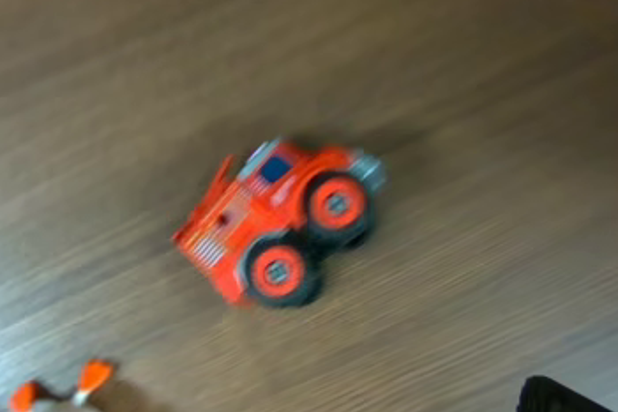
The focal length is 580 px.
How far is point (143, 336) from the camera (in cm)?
33.6
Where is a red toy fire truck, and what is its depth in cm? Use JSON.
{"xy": [279, 214], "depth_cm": 28.6}
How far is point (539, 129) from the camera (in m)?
0.325
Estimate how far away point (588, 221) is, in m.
0.320
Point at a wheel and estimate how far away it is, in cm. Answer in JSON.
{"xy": [279, 267], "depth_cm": 28.4}
